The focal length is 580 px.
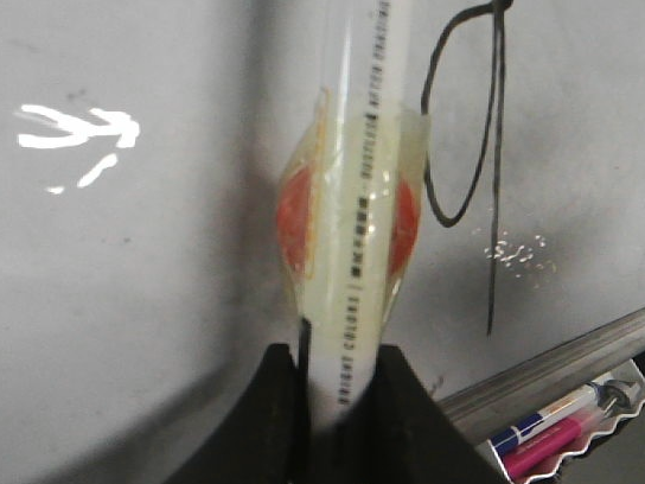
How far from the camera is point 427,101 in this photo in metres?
0.16

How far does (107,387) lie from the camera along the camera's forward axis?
124 millimetres

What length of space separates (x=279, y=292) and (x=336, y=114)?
55 millimetres

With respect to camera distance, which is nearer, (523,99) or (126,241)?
(126,241)

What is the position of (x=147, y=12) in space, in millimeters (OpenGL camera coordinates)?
(-33, 43, -110)

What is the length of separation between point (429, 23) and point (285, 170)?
0.06m

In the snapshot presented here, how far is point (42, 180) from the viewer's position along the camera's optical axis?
10.6 cm

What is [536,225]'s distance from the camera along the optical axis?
0.21 metres

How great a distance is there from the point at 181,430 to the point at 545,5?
162 mm

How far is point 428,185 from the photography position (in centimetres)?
16.7

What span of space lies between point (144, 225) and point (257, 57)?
0.04 metres

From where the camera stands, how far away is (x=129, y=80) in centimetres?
11.1

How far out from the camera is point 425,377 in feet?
0.62

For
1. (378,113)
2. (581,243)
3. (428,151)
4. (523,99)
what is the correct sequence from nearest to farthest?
(378,113) → (428,151) → (523,99) → (581,243)

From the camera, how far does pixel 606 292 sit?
0.830 feet

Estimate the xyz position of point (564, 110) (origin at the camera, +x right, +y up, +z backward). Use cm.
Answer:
(8.5, 4.6, -20.2)

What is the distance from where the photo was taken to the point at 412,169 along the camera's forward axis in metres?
0.12

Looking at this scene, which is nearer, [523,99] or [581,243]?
[523,99]

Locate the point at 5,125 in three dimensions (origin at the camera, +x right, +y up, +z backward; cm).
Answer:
(-5.4, 2.0, -10.1)

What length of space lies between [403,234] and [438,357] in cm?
8.4

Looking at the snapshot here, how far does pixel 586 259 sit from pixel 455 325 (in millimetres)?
80

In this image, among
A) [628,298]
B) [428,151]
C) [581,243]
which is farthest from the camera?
[628,298]

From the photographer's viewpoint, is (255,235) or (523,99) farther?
(523,99)
